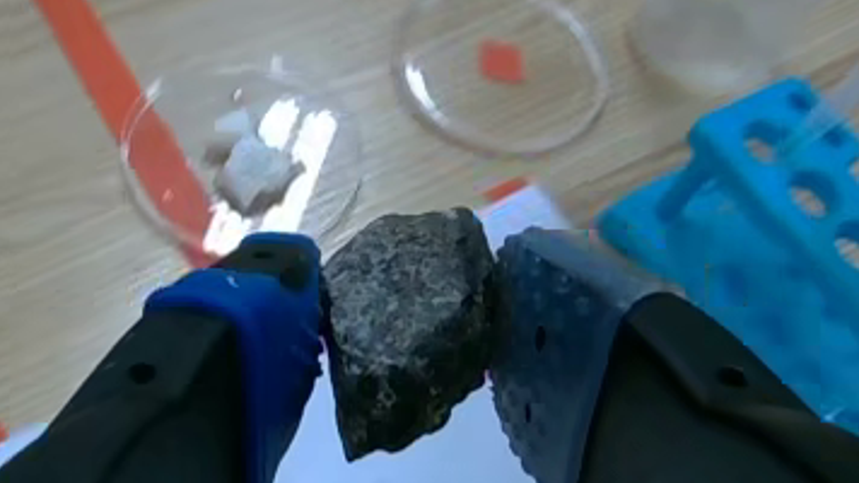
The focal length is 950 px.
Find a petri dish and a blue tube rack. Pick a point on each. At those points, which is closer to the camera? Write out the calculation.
Petri dish: pixel (498, 63), depth ≈ 41.0 cm
Blue tube rack: pixel (766, 230), depth ≈ 30.1 cm
Compare the depths: 30.1 < 41.0
Closer: blue tube rack
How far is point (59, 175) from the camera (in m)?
0.36
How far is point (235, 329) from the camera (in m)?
0.12
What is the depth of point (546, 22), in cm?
42.6
